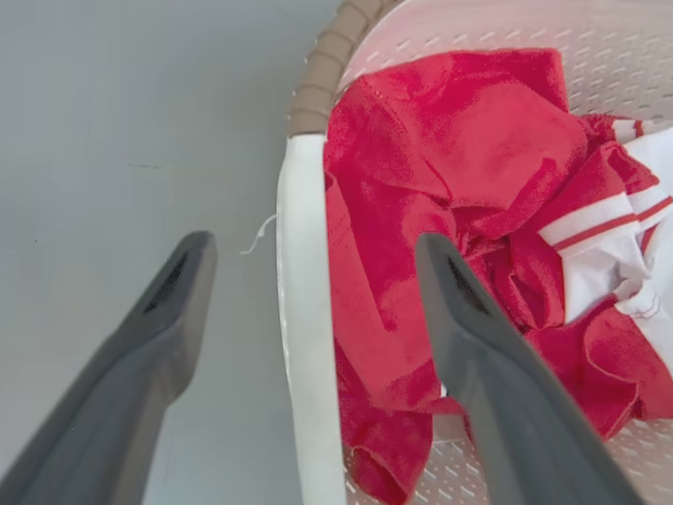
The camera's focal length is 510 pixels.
The spot at pixel (x=1, y=316) lies at roughly 22.4 cm from the camera.
Seen from the camera, the spot at pixel (x=608, y=260) lies at a depth of 22.5 cm.
For the spot at pixel (x=657, y=155) versus the spot at pixel (x=513, y=473), the deeper object is the spot at pixel (x=657, y=155).
In the real scene, the spot at pixel (x=513, y=473) and the spot at pixel (x=445, y=466) are separated by 18.6 cm, point to point.
Measured in 3D, the distance from the spot at pixel (x=81, y=161) to the spot at pixel (x=608, y=260) is 24.6 cm.
The picture puts the spot at pixel (x=81, y=161) at a depth of 23.3 cm.
